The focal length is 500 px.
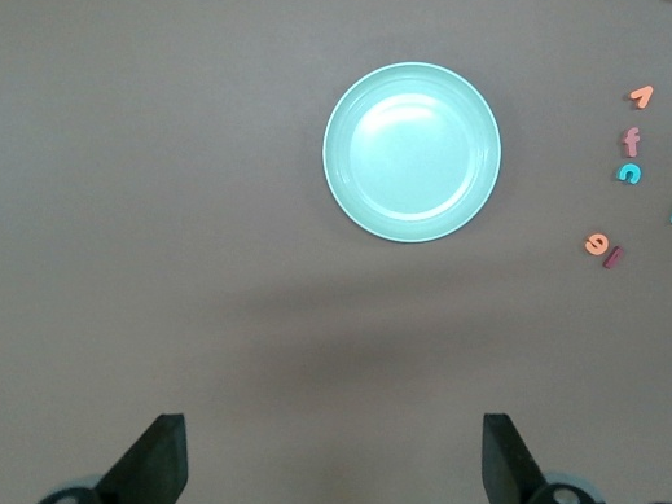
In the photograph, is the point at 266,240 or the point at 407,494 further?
the point at 407,494

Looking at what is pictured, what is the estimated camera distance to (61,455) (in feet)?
2.172

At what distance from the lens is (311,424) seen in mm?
639

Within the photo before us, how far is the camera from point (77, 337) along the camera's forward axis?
0.632 meters

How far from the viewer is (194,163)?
0.586m

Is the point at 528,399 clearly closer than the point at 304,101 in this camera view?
No

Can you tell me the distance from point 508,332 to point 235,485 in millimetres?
398

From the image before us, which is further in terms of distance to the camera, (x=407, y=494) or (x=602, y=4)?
(x=407, y=494)

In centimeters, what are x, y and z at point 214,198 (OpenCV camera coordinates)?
(-14.1, -6.2, 59.3)

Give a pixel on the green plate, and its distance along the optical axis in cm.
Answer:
(411, 152), 56.4 cm

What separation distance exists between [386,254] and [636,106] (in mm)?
336

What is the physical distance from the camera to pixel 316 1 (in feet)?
1.794

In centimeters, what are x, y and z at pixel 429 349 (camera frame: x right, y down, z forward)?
(11.5, 11.9, 61.4)

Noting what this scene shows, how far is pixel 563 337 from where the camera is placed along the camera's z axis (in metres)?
0.603

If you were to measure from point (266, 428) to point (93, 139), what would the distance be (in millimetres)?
403

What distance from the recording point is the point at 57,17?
56.5 cm

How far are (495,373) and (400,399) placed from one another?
12.2 cm

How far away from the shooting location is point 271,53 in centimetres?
56.0
